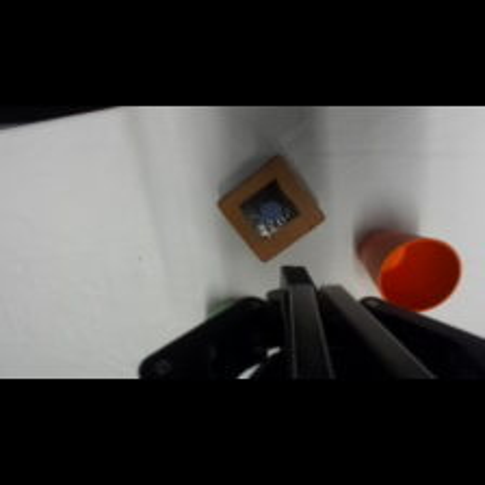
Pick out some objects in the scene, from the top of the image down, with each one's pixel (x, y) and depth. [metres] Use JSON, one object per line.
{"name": "brown wooden square box", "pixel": [278, 169], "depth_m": 0.280}
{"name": "blue round object", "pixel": [271, 211], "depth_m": 0.294}
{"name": "orange cup", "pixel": [414, 273], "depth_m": 0.316}

